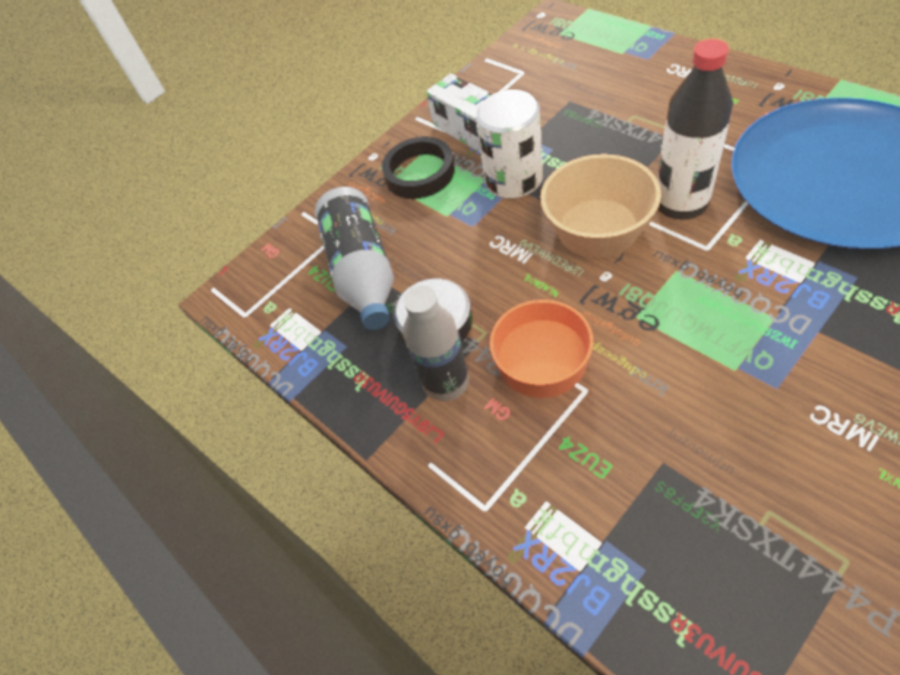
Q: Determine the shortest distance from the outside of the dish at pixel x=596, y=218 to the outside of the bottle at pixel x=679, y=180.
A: approximately 9 mm
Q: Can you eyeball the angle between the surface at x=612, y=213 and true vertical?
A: approximately 90°
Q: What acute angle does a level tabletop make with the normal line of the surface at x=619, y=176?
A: approximately 18°
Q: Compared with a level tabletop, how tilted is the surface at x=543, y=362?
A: approximately 0°
